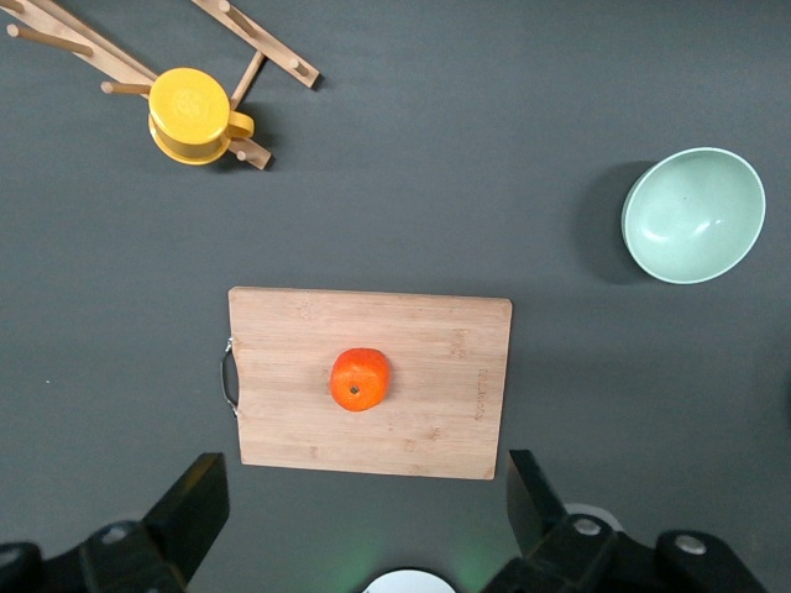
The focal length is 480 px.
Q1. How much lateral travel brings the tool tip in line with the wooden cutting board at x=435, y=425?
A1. Right: 0.055m

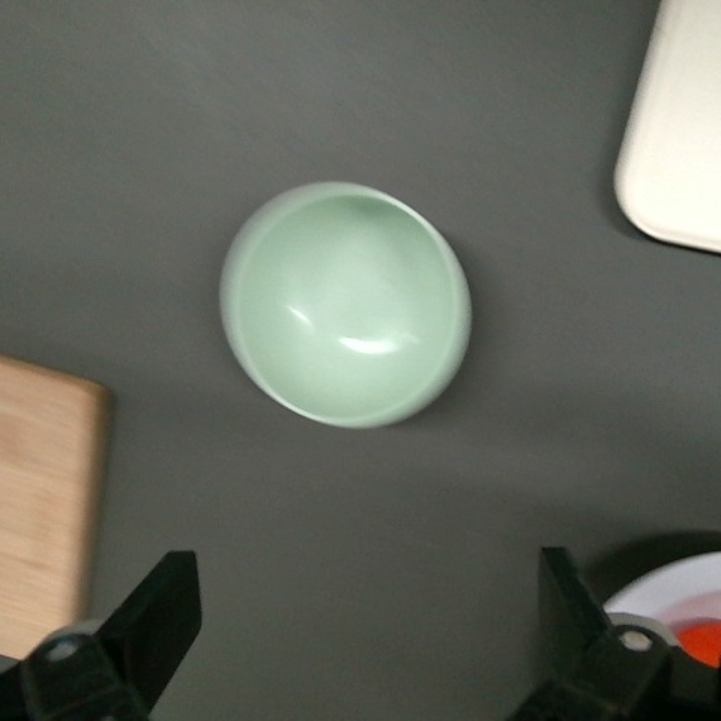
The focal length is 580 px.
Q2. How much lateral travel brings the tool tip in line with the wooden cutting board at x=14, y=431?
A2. Left: 0.268m

